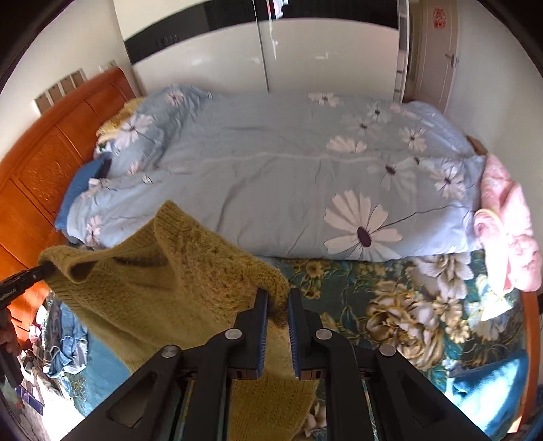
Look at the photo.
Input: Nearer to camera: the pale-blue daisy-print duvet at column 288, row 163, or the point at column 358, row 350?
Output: the point at column 358, row 350
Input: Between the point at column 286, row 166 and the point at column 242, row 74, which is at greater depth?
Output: the point at column 242, row 74
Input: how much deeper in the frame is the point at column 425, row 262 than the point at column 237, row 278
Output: 28.2 cm
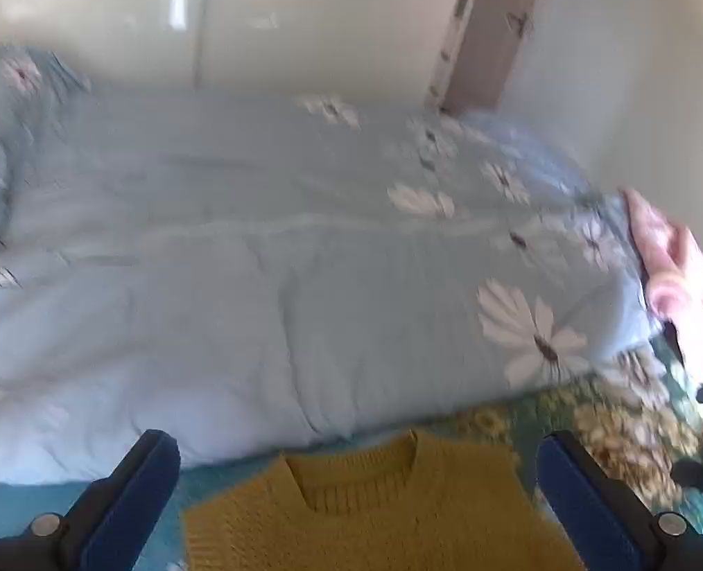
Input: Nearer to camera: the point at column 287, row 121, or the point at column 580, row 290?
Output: the point at column 580, row 290
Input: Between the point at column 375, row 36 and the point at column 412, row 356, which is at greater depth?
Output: the point at column 375, row 36
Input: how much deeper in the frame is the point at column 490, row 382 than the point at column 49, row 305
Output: 9.4 cm
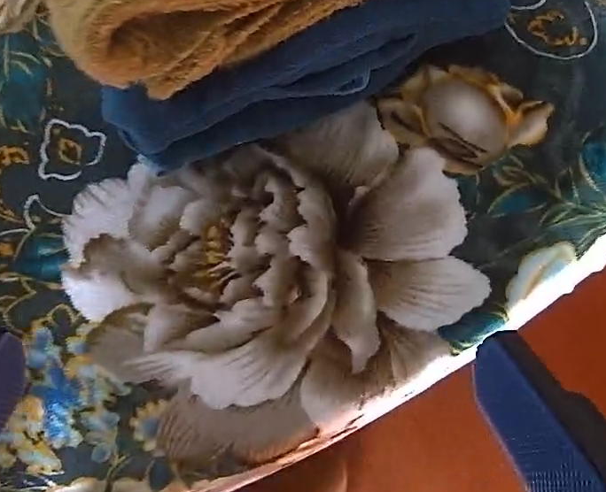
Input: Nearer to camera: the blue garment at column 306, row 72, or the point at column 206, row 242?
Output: the blue garment at column 306, row 72
